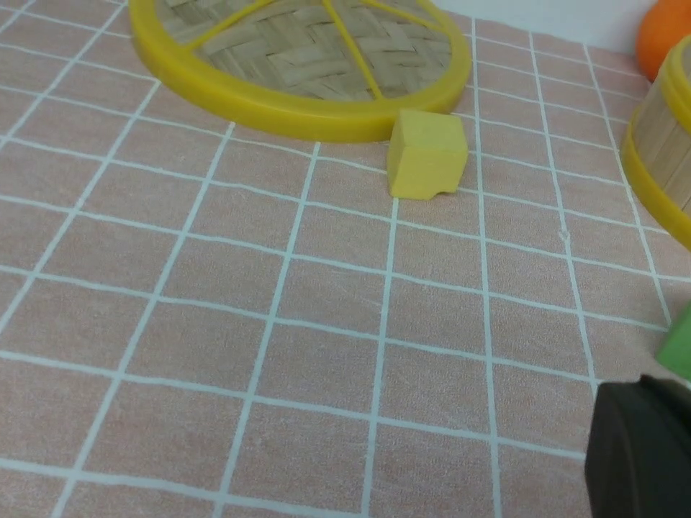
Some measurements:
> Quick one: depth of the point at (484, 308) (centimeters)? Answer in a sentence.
The point at (484, 308) is at a depth of 31.2 centimetres.
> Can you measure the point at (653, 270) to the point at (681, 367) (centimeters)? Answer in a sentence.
The segment joining the point at (653, 270) and the point at (681, 367) has a length of 7.3 centimetres.
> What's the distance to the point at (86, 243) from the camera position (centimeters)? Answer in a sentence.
Along the camera's viewing axis, the point at (86, 243) is 29.4 centimetres out.
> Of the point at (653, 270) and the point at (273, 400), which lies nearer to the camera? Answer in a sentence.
Between the point at (653, 270) and the point at (273, 400), the lens is nearest to the point at (273, 400).
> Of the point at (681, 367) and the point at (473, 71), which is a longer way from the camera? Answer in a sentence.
Between the point at (681, 367) and the point at (473, 71), the one lying at greater depth is the point at (473, 71).
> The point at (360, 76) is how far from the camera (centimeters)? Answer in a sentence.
The distance between the lens and the point at (360, 76) is 39.1 centimetres.
